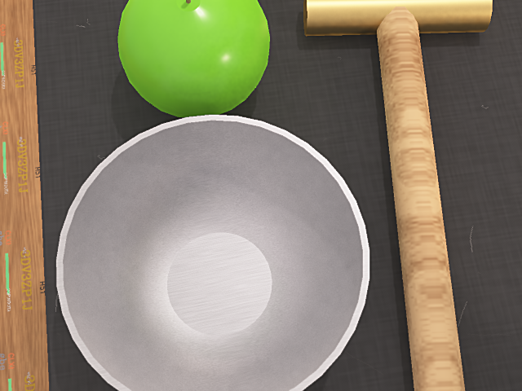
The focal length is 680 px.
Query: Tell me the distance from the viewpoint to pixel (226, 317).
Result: 36.3 centimeters
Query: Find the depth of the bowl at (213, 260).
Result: 37.3 centimeters
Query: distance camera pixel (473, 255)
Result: 38.0 centimeters
